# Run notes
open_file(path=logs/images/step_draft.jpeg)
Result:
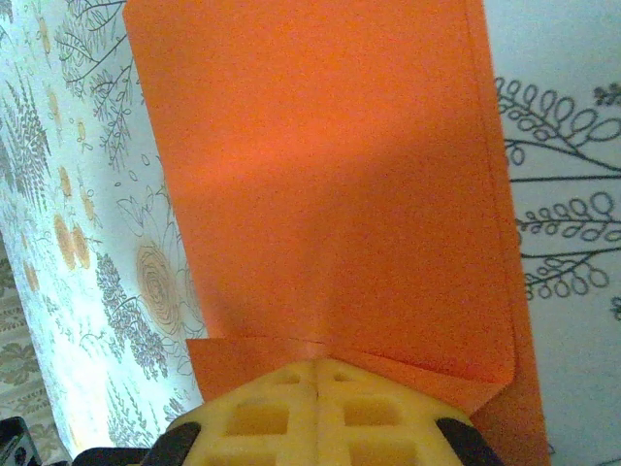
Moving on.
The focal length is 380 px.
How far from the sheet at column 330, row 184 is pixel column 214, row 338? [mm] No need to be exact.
approx. 69 millimetres

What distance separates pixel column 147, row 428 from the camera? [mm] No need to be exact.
approx. 217 millimetres

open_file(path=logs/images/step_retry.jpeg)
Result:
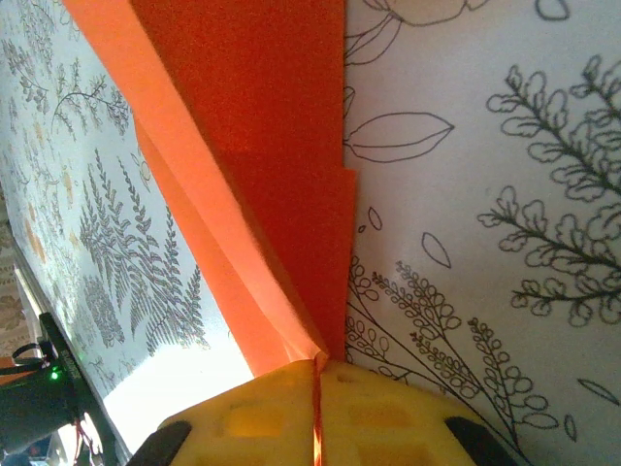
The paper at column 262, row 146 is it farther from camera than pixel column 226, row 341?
no

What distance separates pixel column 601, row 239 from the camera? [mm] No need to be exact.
approx. 48 millimetres

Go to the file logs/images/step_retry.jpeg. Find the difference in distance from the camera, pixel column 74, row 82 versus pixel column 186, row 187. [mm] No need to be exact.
approx. 84 millimetres

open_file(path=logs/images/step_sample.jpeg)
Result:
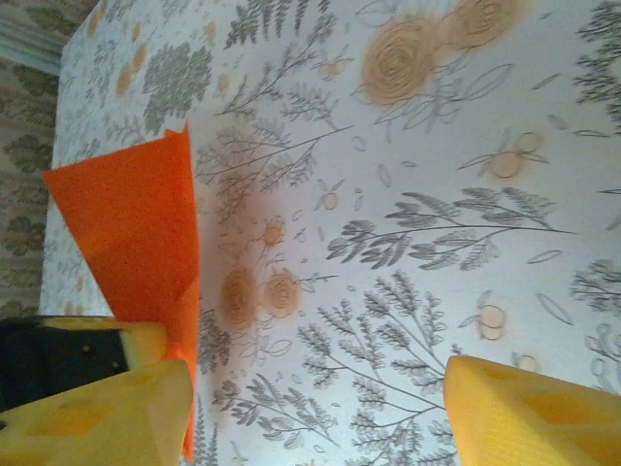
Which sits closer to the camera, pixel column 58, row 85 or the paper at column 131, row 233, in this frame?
the paper at column 131, row 233

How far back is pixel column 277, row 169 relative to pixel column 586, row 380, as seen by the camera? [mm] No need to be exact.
approx. 114 millimetres

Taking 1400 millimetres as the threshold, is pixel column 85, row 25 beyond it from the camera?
no

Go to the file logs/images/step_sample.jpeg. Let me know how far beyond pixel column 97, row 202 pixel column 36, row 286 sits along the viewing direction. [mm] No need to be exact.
approx. 424 millimetres

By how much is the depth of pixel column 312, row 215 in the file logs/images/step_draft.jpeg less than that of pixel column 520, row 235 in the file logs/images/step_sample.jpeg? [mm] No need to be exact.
60 millimetres

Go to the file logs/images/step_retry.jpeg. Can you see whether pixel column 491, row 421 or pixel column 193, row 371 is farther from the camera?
pixel column 193, row 371

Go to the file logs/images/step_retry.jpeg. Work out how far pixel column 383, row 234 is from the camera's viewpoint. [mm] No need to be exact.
approx. 72 millimetres

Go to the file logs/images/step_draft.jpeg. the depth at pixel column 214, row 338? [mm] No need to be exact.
approx. 120 millimetres

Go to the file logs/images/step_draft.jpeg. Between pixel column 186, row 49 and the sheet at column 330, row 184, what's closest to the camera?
the sheet at column 330, row 184

